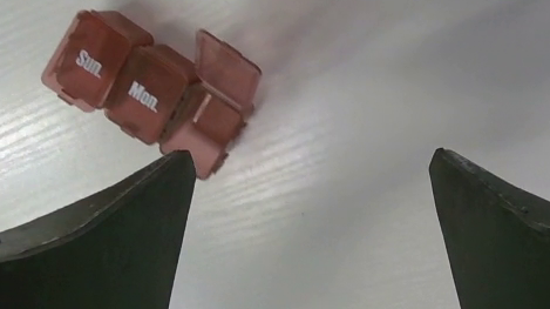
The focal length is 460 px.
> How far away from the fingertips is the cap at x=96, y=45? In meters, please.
~0.111 meters
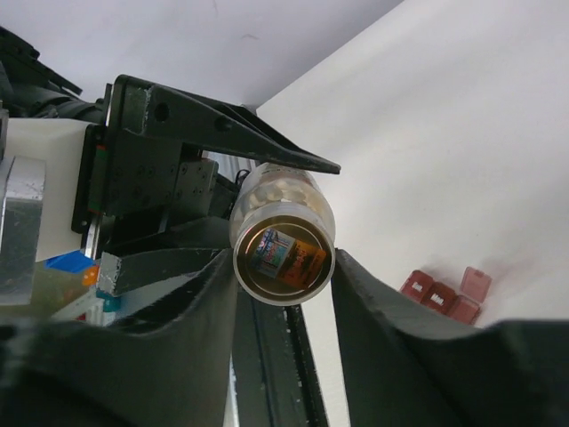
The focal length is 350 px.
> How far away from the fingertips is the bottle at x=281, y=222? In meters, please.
~0.025 meters
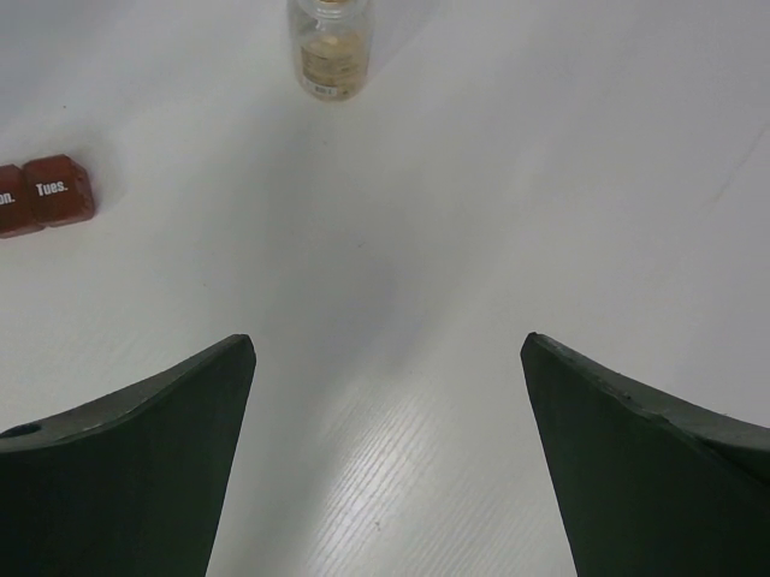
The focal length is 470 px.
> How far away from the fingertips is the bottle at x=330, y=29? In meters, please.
~0.191 meters
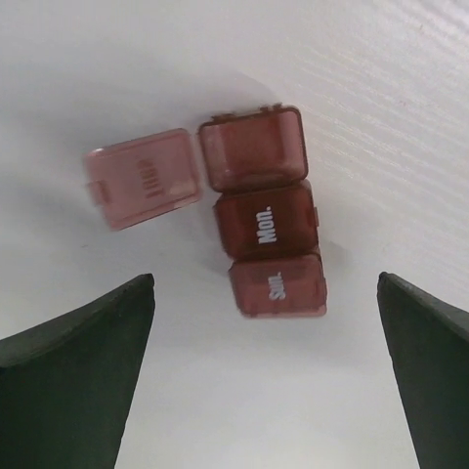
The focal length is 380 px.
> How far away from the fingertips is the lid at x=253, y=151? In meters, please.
~0.050 meters
